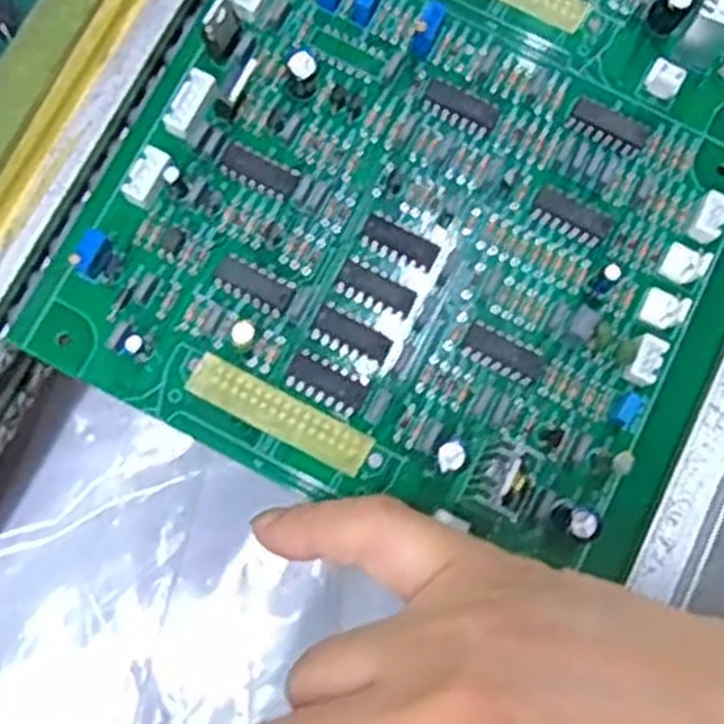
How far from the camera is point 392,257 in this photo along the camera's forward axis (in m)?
0.22

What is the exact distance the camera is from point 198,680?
0.30 meters

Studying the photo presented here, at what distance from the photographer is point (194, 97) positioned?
0.726ft

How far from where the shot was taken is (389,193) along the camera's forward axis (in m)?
0.23

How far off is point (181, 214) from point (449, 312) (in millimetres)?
68

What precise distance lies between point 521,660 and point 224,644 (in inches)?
6.37

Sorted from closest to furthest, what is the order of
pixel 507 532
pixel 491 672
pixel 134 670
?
pixel 491 672
pixel 507 532
pixel 134 670

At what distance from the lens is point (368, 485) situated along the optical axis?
215mm

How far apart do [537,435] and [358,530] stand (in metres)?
0.05

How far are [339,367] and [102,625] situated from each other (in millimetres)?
135

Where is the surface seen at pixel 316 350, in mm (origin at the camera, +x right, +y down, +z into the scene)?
(-11, -3, 218)

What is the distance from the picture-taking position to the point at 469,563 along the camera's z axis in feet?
0.60

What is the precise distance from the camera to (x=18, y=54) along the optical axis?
0.692 ft

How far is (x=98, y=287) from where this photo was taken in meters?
0.22

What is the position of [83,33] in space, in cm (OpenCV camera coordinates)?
(-6.4, -7.6, 21.2)

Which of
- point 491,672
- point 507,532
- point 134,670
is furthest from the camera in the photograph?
point 134,670

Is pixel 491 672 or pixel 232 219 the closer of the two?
pixel 491 672

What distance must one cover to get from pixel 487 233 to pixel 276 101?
61 mm

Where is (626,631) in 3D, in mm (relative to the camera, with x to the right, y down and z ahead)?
(45, 46, 166)

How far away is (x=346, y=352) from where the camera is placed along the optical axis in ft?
0.72

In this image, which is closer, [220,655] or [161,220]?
[161,220]

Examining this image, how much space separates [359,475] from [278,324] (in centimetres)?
4.0

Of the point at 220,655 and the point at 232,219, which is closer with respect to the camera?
the point at 232,219
